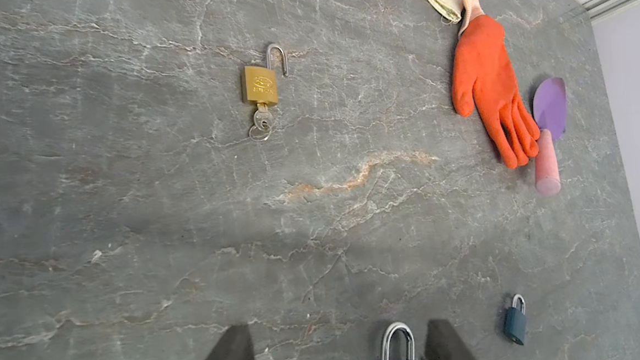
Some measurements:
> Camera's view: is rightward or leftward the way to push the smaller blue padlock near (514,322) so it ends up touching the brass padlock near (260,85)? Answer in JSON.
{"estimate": "leftward"}
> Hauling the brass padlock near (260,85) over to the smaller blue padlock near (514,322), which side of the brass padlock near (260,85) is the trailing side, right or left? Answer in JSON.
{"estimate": "left"}
